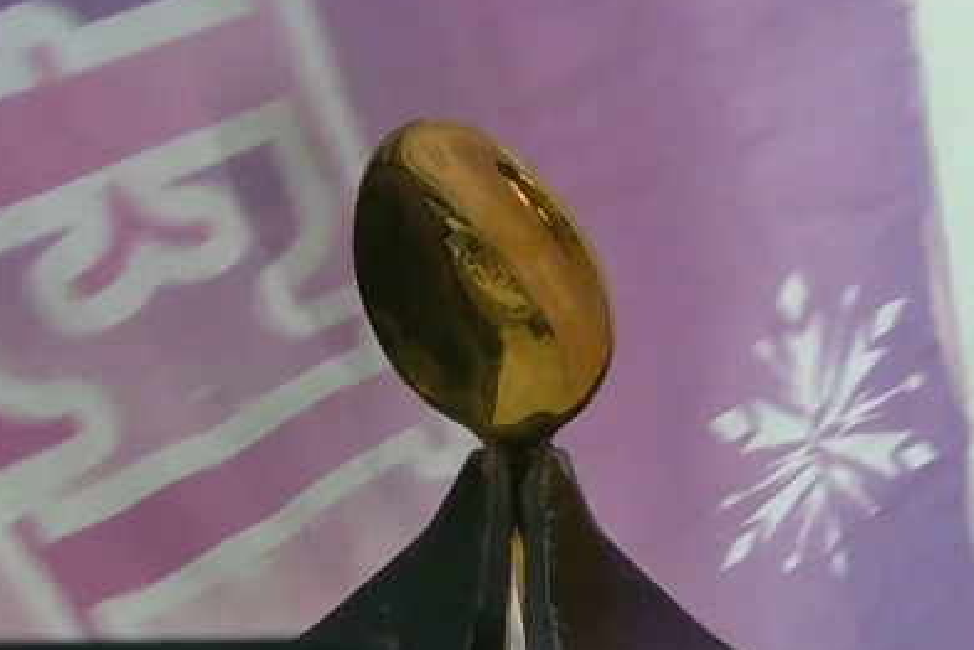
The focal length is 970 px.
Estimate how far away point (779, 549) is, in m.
0.222
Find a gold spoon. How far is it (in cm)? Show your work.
Position in the image: (479, 276)
Edge pixels: (364, 171), (590, 397)
Apparent span = √((590 - 364)² + (397 - 171)²) = 320 px
True span ≈ 4.2 cm
Distance from the camera = focal length · true span / apparent span = 970 · 4.2 / 320 = 12.7 cm
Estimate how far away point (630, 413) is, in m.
0.189
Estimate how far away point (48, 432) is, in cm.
13.9
